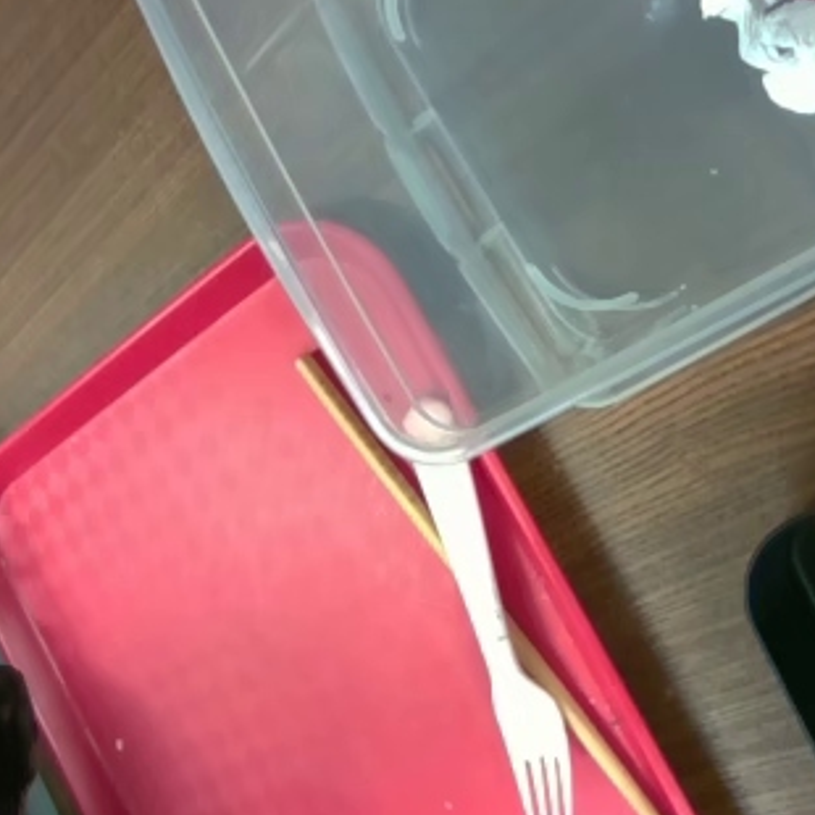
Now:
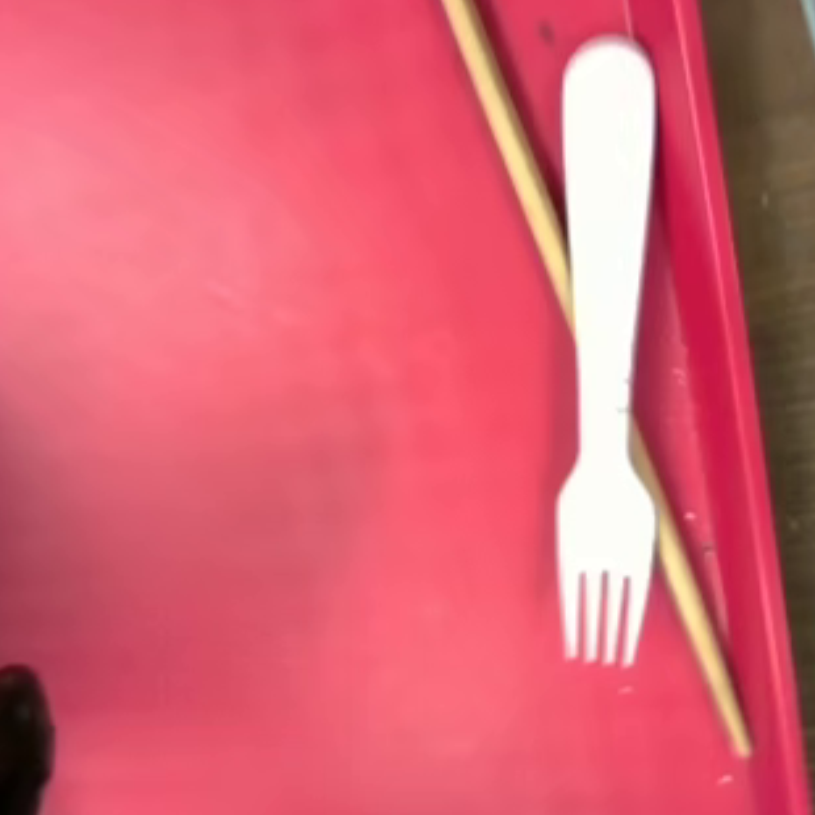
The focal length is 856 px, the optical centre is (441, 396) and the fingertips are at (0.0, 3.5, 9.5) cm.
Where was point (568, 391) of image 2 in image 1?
[471, 631]
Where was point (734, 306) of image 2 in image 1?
[545, 551]
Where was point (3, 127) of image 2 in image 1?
[111, 526]
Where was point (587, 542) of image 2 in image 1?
[521, 738]
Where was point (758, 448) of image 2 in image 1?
[598, 645]
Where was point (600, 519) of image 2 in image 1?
[523, 717]
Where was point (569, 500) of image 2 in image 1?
[499, 709]
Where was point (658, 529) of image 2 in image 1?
[565, 717]
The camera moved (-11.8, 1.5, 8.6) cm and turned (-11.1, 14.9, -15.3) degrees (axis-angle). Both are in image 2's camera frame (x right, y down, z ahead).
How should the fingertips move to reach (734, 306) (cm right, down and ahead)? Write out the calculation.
Match in image 1: (545, 551)
Lens distortion: small
With the camera's turn undone = (545, 551) rotated by (11.1, -14.9, 15.3) degrees = (301, 377)
Parallax in x = 301 − 734 = -433 px
Pixels from centre = 301 − 441 = -140 px
Depth = (focal length × move right − pixels from centre × move ahead) / parallax = (856 × (-11.8) − (-140) × 8.6) / (-433) = (-10100.8 − (-1204)) / (-433) = -8896.8 / (-433) = 20.5 cm
Right of the camera = (x − centre x) × depth / focal length = (734 − 441) × 20.5 / 856 = 7.0 cm
Down from the camera = (y − centre y) × depth / focal length = (306 − 396) × 20.5 / 856 = -2.2 cm
From the fingertips = (right, down, depth) − fingertips = (7.0, -2.2, 20.5) − (0.0, 3.5, 9.5) = (7.0, -5.7, 11.0) cm
If I closed now, would that point be between the fingertips? no
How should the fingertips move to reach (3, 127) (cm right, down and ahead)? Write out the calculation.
Match in image 1: (111, 526)
Lens distortion: small
With the camera's turn undone = (111, 526) rotated by (11.1, -14.9, 15.3) degrees = (-182, 229)
Parallax in x = -182 − 3 = -185 px
Pixels from centre = -182 − 441 = -623 px
Depth = (focal length × move right − pixels from centre × move ahead) / parallax = (856 × (-11.8) − (-623) × 8.6) / (-185) = (-10100.8 − (-5357.8)) / (-185) = -4743 / (-185) = 25.6 cm
Right of the camera = (x − centre x) × depth / focal length = (3 − 441) × 25.6 / 856 = -13.1 cm
Down from the camera = (y − centre y) × depth / focal length = (127 − 396) × 25.6 / 856 = -8.0 cm
From the fingertips = (right, down, depth) − fingertips = (-13.1, -8.0, 25.6) − (0.0, 3.5, 9.5) = (-13.1, -11.5, 16.1) cm
If I closed now, would that point be between the fingertips? no
